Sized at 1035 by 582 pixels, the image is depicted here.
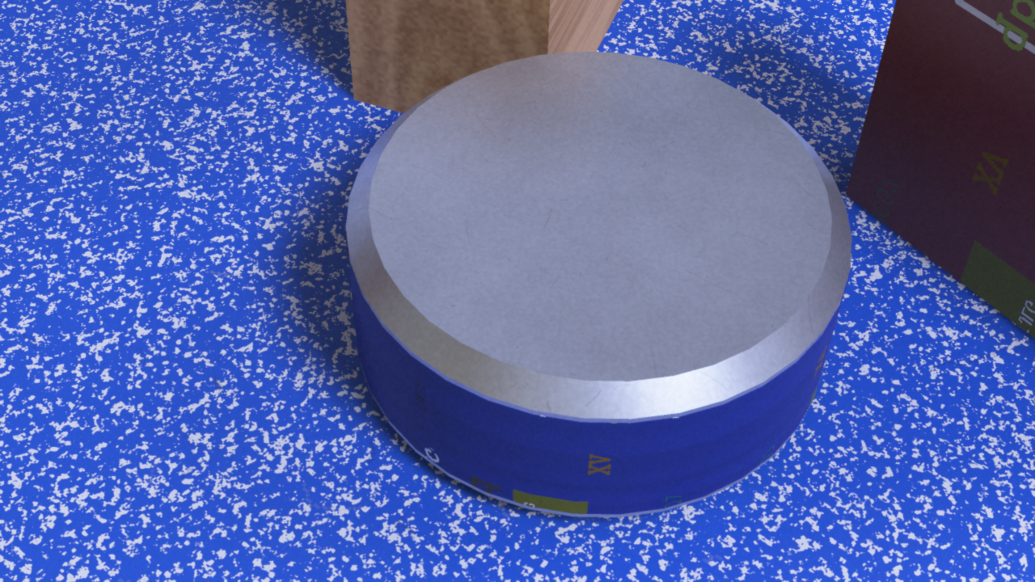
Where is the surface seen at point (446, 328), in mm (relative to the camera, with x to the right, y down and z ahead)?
(-11, 6, 228)

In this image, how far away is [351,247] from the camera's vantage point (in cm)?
24.3

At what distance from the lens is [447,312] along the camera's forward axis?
230 mm

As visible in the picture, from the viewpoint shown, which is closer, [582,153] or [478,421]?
[478,421]

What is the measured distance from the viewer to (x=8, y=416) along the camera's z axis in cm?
25.8

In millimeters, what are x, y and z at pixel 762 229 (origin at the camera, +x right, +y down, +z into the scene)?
(40, -10, 243)

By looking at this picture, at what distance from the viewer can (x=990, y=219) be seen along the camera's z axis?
0.880ft

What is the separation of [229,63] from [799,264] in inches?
5.67

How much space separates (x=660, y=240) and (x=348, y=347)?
64 mm

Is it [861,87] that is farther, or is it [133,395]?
[861,87]

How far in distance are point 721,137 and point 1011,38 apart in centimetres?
5.0

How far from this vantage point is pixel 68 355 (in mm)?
268

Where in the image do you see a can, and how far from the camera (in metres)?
(595, 281), 0.235 metres

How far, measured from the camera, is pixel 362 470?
0.252 meters

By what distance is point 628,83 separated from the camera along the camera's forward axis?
0.267 m

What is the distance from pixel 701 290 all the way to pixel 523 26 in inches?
3.00

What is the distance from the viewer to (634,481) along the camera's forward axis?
0.235m

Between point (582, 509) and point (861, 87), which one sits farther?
point (861, 87)
